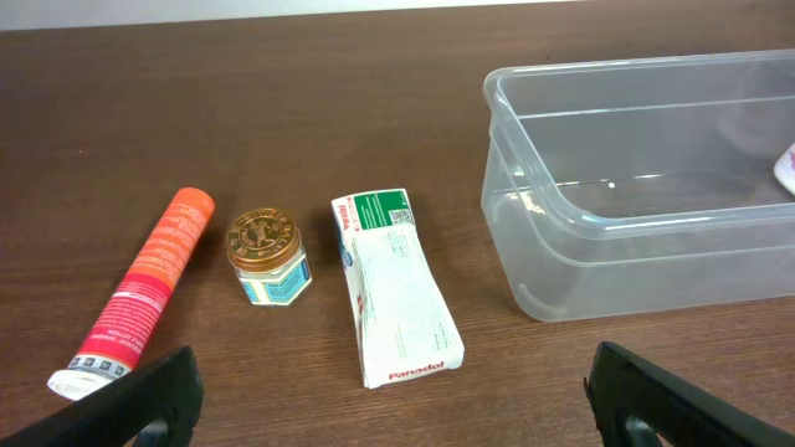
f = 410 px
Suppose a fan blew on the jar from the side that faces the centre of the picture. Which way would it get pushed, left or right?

left

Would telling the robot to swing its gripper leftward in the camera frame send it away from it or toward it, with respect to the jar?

toward it

